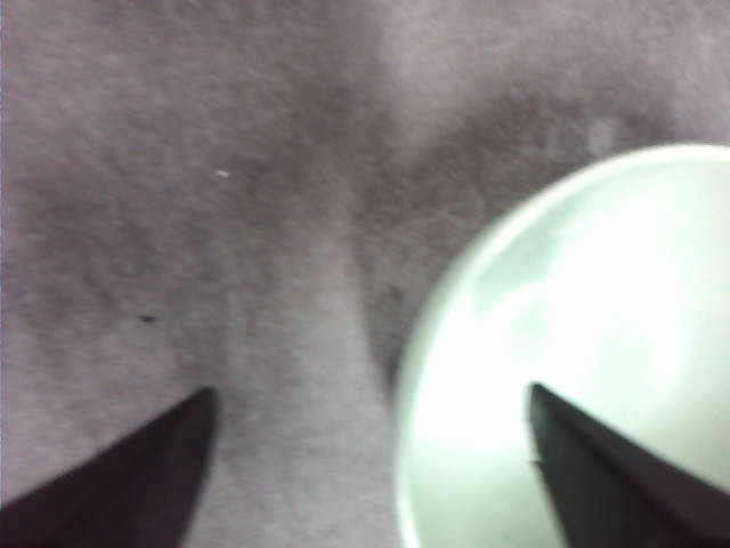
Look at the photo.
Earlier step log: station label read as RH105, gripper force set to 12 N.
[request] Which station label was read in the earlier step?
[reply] RH105
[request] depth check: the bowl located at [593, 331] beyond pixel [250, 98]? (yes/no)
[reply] Yes
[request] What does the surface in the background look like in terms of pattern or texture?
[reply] It has a mottled, grainy look with darker patches and a couple of small specks.
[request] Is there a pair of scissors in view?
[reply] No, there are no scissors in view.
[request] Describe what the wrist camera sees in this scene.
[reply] A pale, glossy, round-edged dish-like object sits on the right side of the view, on a mottled greyish-purple surface. Two dark, blurry gripper fingers reach in from the bottom corners, and the right one overlaps the pale object.
